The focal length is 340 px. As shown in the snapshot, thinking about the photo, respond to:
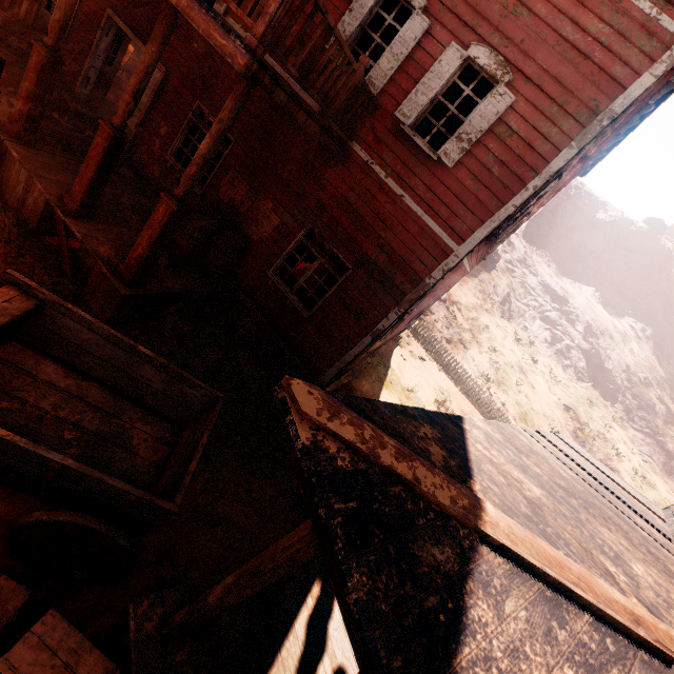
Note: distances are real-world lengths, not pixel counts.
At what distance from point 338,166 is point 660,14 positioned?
5.11 m

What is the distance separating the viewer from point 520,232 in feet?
157

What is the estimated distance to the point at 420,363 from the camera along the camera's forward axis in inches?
724

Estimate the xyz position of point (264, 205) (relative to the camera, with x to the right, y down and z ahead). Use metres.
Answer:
(-1.61, -2.93, 7.54)

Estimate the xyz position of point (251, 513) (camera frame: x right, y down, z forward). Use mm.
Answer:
(-1391, 2858, 5461)

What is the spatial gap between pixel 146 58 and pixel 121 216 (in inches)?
118

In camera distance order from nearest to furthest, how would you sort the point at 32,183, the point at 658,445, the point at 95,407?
the point at 95,407, the point at 32,183, the point at 658,445

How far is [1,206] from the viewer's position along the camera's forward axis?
20.0 feet

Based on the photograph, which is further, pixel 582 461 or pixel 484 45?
pixel 582 461

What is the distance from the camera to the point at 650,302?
5078 cm

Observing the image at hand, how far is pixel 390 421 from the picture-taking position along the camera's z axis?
2383mm

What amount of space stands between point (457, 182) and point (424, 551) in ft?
20.0

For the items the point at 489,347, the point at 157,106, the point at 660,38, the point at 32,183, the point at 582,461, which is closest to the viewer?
the point at 660,38

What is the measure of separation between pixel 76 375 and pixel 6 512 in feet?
4.95

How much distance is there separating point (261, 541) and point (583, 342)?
43.0m

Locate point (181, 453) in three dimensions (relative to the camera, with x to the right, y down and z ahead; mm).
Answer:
(-1834, 1374, 3979)

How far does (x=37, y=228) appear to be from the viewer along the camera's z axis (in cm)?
609

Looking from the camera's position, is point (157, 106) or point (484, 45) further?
point (157, 106)

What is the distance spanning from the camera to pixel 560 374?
3334 cm

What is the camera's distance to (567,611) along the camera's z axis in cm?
179

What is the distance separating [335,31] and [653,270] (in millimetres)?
69223

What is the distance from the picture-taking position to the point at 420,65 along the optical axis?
5984 millimetres

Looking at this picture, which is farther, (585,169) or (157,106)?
(585,169)
